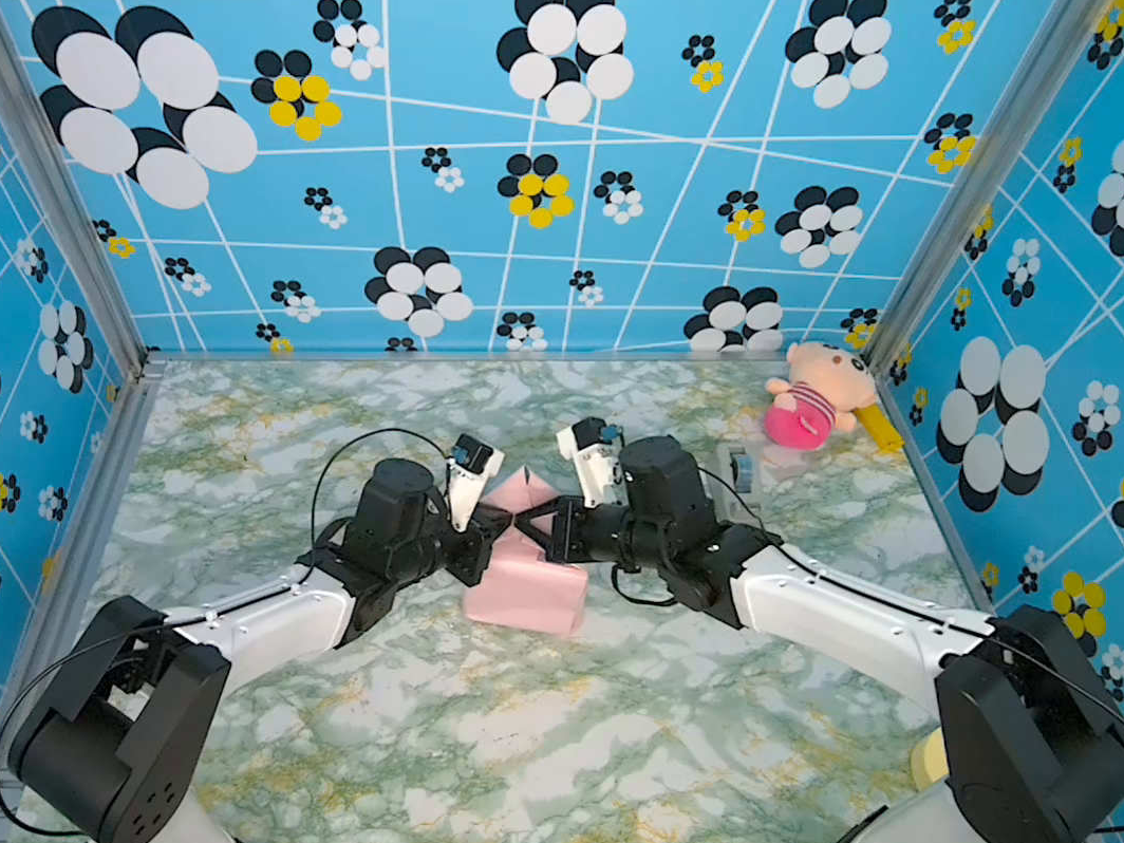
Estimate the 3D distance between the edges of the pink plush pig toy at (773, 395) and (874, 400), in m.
0.152
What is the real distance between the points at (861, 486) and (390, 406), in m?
0.674
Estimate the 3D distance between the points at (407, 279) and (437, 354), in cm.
15.5
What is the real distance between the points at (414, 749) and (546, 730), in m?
0.148
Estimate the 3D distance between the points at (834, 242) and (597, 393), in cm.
39.4
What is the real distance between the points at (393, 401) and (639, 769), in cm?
60.5
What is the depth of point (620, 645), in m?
0.931
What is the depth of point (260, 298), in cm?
119.5
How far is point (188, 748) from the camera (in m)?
0.470
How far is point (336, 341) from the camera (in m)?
1.254
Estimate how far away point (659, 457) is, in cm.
68.6
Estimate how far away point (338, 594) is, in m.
0.634
